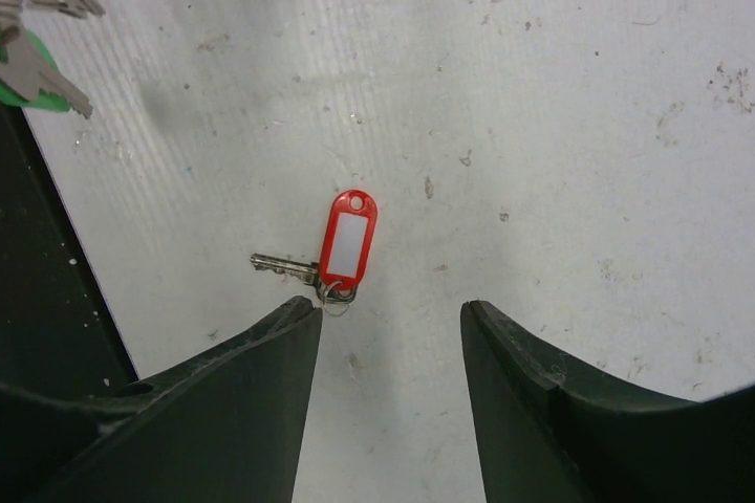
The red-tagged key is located 8 centimeters from the end effector's fingertips.
